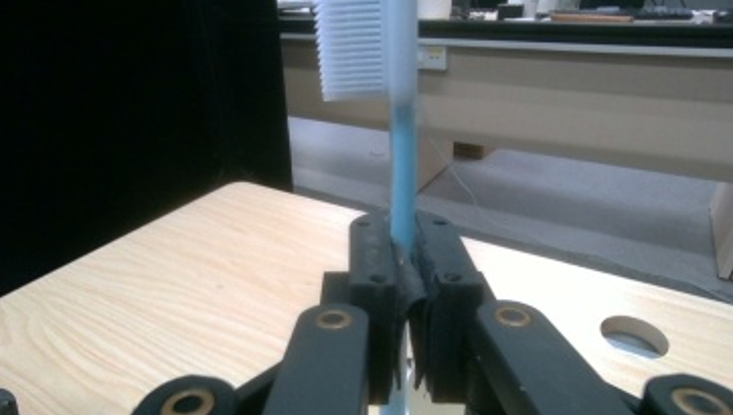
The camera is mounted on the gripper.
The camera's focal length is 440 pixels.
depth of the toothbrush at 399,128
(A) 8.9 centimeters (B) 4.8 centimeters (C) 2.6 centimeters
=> A
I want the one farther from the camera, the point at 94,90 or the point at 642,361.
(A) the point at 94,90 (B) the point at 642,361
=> A
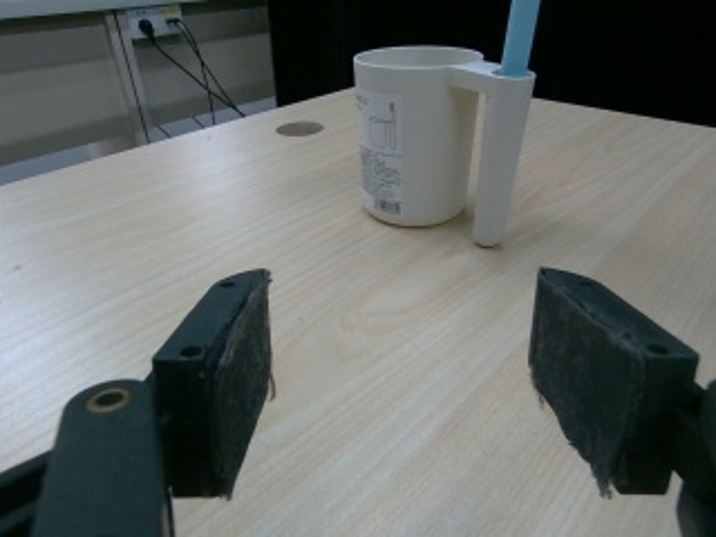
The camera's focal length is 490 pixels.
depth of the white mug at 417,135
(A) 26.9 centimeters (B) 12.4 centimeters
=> A
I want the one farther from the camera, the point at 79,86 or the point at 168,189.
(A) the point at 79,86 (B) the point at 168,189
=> A
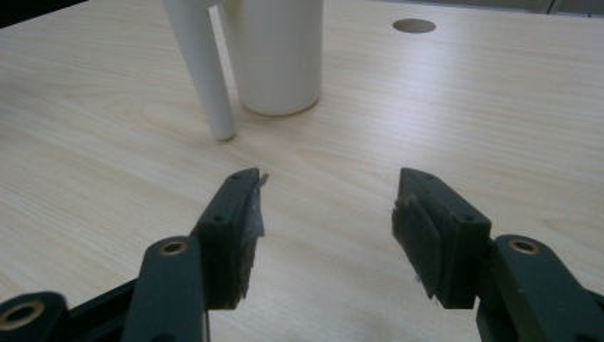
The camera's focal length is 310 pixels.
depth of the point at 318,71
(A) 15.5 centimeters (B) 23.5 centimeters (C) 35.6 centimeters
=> B
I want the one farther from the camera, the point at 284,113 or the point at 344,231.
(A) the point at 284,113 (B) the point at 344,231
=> A
